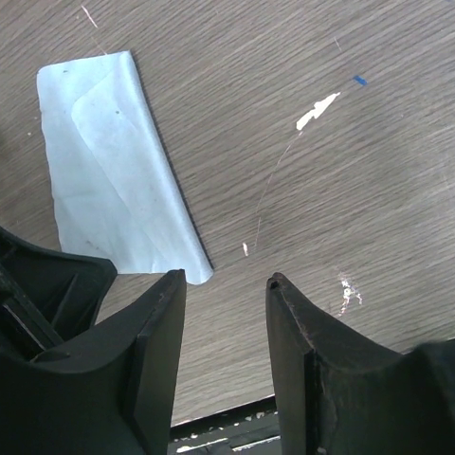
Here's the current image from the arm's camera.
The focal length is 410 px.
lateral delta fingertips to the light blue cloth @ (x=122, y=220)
left 6.8 centimeters
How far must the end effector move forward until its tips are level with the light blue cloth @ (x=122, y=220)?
~9.6 centimeters
